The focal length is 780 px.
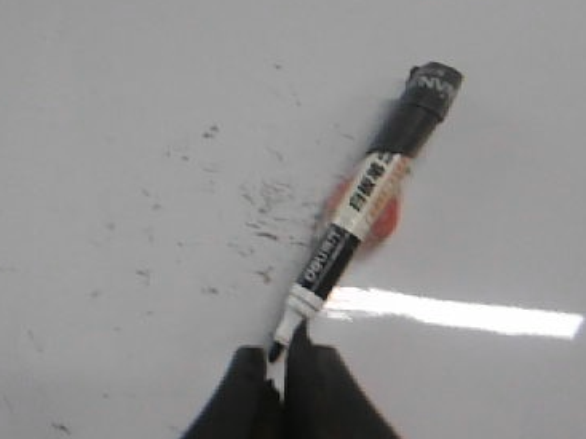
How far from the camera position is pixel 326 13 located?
0.348 meters

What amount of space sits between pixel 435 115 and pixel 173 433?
6.59 inches

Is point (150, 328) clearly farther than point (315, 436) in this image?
Yes

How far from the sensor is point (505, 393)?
326 mm

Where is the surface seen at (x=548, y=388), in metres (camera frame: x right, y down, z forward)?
(0.106, 0.070, 0.327)

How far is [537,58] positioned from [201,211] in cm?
16.2

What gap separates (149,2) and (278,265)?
0.425ft

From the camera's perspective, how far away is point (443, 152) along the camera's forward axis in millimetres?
341

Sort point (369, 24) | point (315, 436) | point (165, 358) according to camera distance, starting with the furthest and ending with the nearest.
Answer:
point (369, 24) > point (165, 358) > point (315, 436)

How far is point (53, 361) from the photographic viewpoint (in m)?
0.321

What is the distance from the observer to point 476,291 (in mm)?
332

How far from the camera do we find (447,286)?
33.2 cm

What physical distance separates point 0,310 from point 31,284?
0.052ft

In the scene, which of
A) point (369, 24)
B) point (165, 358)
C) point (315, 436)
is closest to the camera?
point (315, 436)

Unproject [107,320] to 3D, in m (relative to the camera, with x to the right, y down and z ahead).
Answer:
(-0.077, 0.042, 0.324)

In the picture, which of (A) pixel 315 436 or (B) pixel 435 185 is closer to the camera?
(A) pixel 315 436

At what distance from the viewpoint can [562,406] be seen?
32.6 centimetres

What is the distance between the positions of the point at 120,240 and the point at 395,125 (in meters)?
0.124

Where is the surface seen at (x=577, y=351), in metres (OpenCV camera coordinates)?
(0.119, 0.056, 0.329)

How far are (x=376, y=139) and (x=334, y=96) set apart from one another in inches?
1.33

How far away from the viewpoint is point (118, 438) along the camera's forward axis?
12.49 inches

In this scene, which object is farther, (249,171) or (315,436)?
(249,171)

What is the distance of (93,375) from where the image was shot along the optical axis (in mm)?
321
